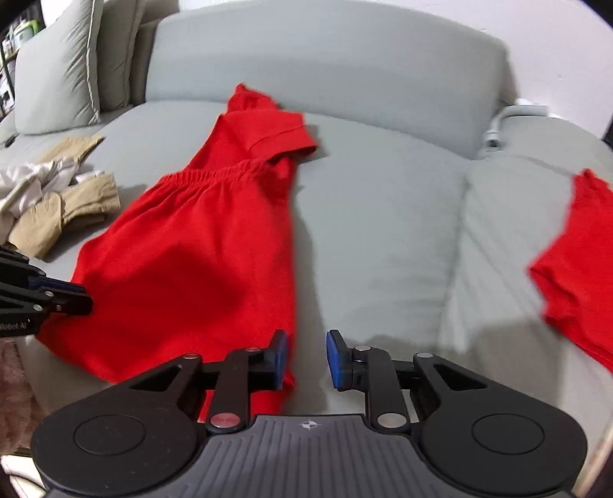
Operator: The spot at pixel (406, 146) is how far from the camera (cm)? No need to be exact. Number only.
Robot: 41
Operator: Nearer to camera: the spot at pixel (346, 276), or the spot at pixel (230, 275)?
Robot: spot at pixel (230, 275)
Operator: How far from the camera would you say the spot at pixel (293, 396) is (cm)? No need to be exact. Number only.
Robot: 19
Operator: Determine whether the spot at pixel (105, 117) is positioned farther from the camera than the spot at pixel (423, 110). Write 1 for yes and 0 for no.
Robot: 1
